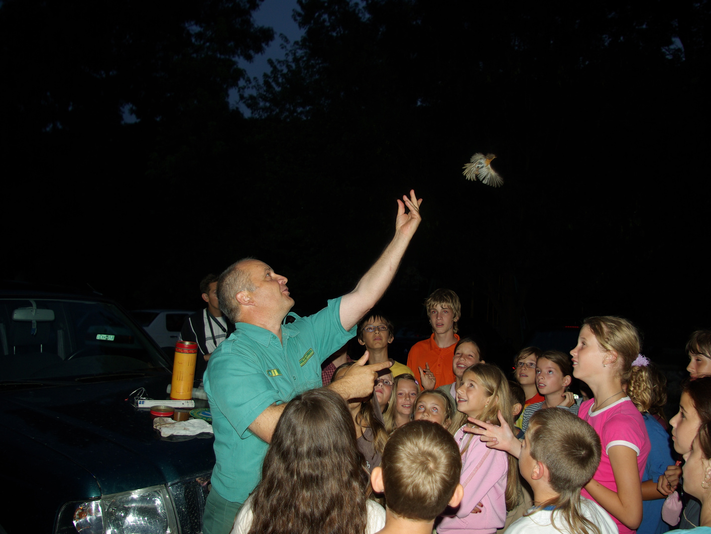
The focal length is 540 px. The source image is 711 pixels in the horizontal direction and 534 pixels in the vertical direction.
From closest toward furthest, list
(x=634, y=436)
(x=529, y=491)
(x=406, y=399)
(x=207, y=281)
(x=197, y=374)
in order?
(x=634, y=436) < (x=529, y=491) < (x=406, y=399) < (x=197, y=374) < (x=207, y=281)

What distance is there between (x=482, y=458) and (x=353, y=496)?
1.38 meters

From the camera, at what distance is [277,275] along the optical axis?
9.49 feet

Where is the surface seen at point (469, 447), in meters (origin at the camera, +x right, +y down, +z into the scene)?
(0.67, 1.07, 3.18)

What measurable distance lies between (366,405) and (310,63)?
20.6m

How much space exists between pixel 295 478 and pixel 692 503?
7.00 feet

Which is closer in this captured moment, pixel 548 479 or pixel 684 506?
pixel 548 479

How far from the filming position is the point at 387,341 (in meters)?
5.05

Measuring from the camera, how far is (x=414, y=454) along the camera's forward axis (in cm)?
195

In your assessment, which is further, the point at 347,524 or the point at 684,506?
the point at 684,506

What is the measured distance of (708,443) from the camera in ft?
7.28

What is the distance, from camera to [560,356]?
4283mm

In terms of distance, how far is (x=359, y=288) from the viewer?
9.44 ft

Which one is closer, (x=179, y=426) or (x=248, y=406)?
(x=248, y=406)

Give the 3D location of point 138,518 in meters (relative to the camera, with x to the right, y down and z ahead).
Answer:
(-0.97, 1.13, 2.44)

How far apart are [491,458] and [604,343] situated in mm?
915

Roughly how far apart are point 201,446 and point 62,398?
1.11 meters

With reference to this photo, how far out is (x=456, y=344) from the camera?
489 centimetres

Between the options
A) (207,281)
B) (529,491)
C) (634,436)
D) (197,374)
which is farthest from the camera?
(207,281)

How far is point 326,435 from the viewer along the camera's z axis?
195 centimetres

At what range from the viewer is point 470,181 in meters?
12.2

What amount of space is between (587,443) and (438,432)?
798mm

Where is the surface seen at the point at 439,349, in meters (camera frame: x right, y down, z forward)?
(0.81, 0.80, 5.20)
